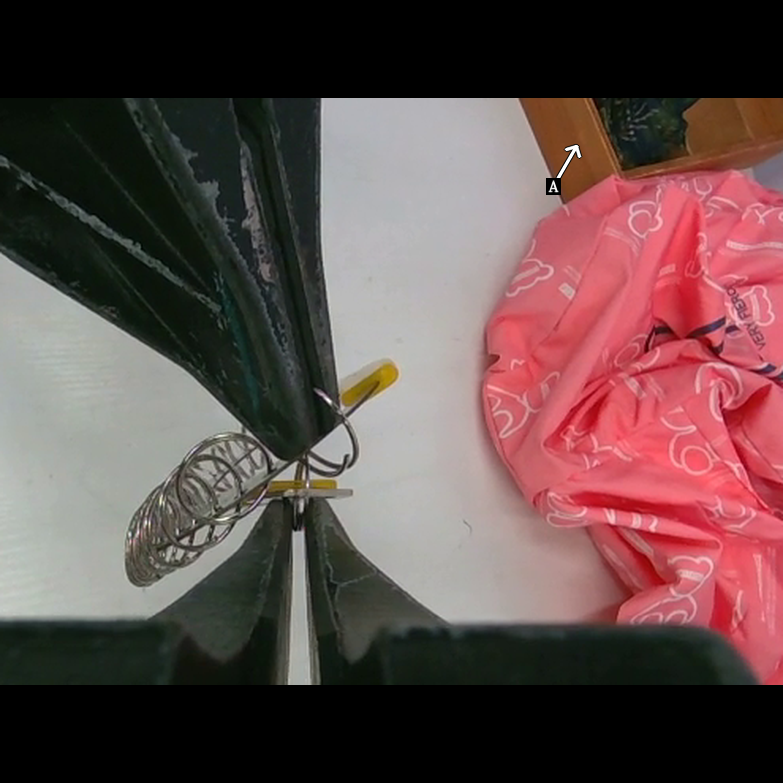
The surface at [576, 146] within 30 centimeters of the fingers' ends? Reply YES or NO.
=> NO
